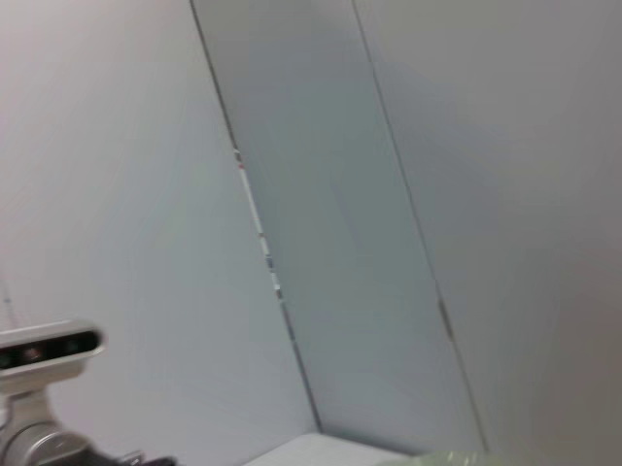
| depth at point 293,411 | 1.015 m |
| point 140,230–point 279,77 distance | 0.322 m |
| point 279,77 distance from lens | 0.828 m |
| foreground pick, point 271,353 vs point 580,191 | point 580,191 |
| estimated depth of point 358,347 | 0.843 m |
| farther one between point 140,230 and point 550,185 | point 140,230 |
